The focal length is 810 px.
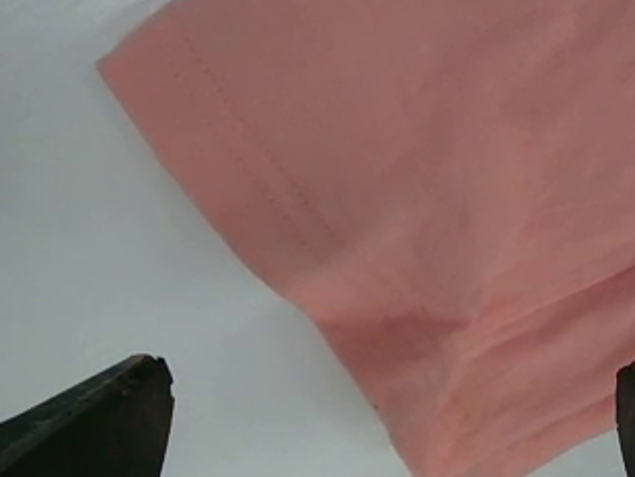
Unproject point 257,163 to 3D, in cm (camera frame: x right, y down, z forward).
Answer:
(-1.5, -1.9, 20.9)

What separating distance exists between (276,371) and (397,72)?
0.347 ft

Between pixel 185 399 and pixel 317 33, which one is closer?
pixel 317 33

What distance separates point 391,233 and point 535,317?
0.167 feet

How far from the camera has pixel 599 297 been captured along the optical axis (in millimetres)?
225

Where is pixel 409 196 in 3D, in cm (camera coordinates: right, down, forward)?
(2.5, -1.1, 21.3)

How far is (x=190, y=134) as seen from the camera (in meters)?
0.207

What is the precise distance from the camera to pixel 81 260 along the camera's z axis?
241 millimetres

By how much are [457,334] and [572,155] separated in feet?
0.200

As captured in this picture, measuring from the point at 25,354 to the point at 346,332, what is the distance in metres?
0.102

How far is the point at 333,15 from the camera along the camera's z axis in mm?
197

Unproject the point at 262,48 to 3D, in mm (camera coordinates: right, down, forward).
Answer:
(-13, -46, 200)

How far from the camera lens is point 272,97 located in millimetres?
203

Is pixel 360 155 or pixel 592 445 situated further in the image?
pixel 592 445

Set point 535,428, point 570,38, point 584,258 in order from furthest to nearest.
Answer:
point 535,428 → point 584,258 → point 570,38

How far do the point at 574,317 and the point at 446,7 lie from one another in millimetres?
96

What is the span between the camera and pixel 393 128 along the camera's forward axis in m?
0.206

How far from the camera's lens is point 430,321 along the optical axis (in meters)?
0.229

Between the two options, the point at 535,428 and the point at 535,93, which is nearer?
the point at 535,93

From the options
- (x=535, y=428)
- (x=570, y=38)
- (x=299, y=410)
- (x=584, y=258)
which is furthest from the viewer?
(x=299, y=410)

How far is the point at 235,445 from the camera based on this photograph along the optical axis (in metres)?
0.274

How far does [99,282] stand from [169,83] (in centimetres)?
7.1

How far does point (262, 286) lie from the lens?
24.3 centimetres
